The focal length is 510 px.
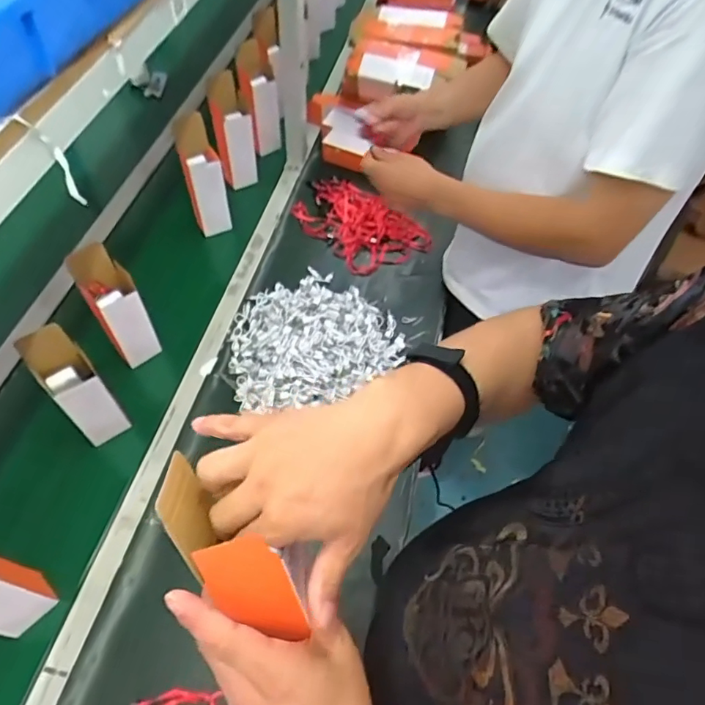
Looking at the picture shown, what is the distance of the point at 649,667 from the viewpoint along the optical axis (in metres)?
0.23

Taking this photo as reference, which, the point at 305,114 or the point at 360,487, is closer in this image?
the point at 360,487

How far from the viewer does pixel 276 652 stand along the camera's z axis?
32.4cm

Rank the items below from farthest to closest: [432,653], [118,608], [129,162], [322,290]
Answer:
1. [129,162]
2. [322,290]
3. [118,608]
4. [432,653]

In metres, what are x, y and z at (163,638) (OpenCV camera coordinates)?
(-0.271, 0.411, 0.734)

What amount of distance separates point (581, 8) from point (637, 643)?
63.6 cm

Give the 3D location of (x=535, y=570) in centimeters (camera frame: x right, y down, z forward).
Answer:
(11.0, 13.1, 30.6)

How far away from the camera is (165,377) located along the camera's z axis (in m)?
1.06

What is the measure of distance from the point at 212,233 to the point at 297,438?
921mm

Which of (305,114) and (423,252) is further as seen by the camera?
(305,114)

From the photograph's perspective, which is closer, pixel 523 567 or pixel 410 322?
pixel 523 567

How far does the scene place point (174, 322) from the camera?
43.23 inches

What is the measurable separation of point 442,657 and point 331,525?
13.1cm

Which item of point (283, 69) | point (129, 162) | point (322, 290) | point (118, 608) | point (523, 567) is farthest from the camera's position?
point (129, 162)

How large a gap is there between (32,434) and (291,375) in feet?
1.68

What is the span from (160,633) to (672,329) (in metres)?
0.76

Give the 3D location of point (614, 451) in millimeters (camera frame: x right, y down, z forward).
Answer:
(155, 58, 302)

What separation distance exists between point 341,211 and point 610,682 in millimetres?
1058

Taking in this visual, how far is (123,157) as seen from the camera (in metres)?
1.58

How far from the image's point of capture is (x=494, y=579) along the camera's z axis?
13.36 inches

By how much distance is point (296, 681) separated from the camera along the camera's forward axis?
0.32 m

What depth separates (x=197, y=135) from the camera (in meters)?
1.01

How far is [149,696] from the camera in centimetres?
70.0
